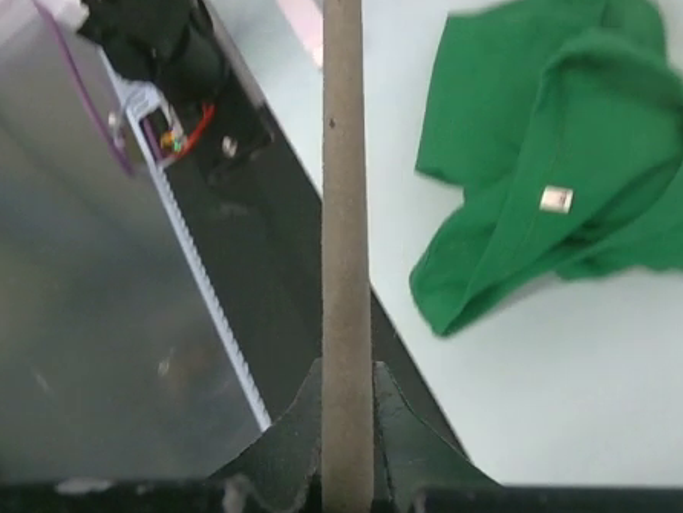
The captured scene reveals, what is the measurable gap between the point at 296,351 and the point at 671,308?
0.270 meters

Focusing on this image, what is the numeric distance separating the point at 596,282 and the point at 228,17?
436 millimetres

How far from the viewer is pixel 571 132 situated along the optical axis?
1.251 feet

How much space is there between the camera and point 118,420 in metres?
0.515

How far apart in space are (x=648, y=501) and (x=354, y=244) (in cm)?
6.3

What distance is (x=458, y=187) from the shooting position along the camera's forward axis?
1.516 feet

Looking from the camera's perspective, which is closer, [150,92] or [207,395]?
[207,395]

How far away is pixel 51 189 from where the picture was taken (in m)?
0.634

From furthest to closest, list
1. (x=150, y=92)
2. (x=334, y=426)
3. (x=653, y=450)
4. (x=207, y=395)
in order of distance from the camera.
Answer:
(x=150, y=92)
(x=207, y=395)
(x=653, y=450)
(x=334, y=426)

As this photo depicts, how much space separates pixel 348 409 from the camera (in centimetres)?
8.4

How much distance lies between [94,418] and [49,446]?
5.3 centimetres

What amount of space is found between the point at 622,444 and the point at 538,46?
0.932ft

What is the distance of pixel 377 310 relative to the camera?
45.9cm

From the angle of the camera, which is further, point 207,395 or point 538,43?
point 207,395

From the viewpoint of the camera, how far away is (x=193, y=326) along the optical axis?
515mm

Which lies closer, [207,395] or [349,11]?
[349,11]

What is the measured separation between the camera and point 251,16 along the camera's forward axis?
23.66 inches

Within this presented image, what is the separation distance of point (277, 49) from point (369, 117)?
128 mm

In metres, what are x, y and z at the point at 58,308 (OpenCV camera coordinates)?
(-0.272, 0.051, 0.580)

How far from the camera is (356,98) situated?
0.331ft

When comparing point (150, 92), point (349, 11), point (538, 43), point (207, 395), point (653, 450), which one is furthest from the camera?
point (150, 92)

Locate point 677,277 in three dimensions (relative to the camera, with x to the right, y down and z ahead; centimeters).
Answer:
(22.2, 1.4, 38.7)

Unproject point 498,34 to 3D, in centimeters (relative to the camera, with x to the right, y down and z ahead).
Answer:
(11.8, -16.6, 45.5)
